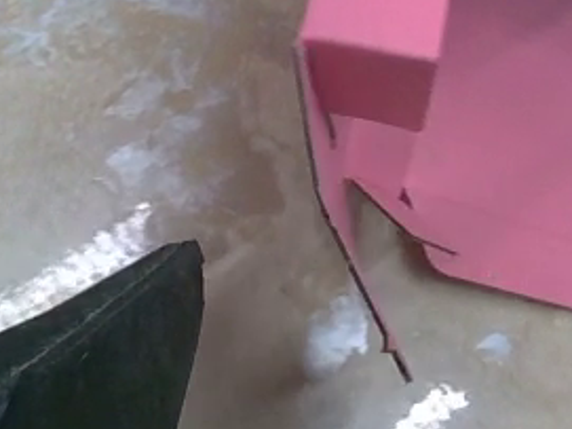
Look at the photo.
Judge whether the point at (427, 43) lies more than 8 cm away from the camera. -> yes
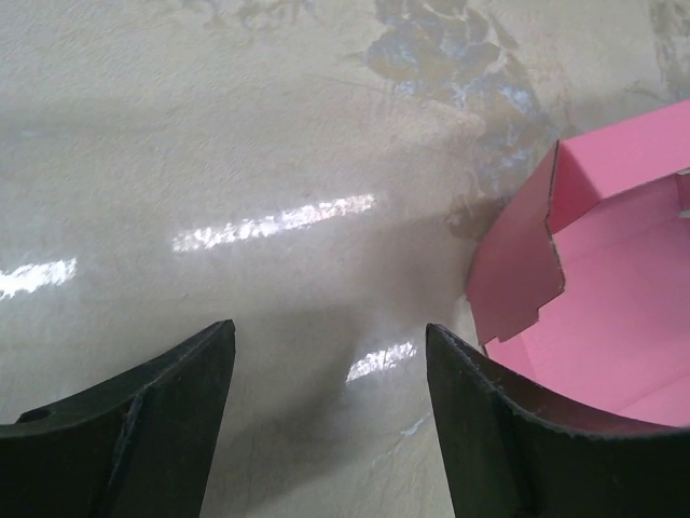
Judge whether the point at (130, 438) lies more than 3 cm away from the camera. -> yes
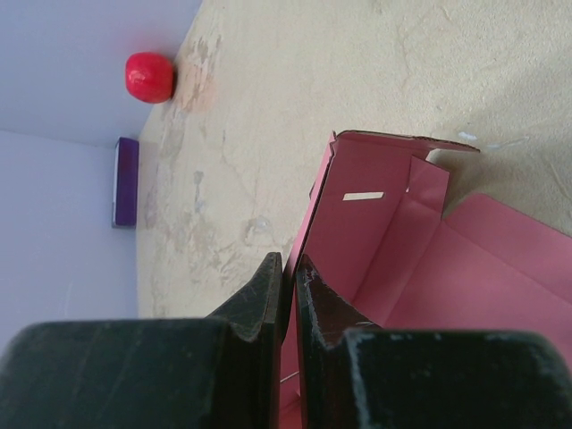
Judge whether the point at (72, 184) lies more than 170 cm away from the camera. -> no
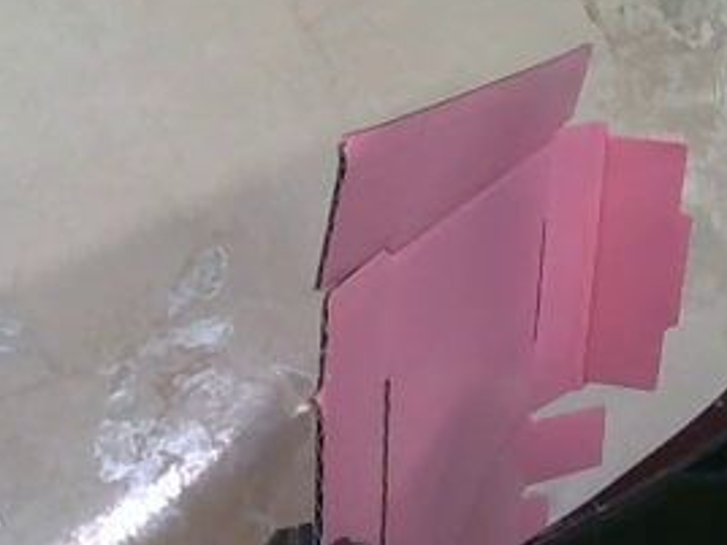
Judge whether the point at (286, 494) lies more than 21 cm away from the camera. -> yes
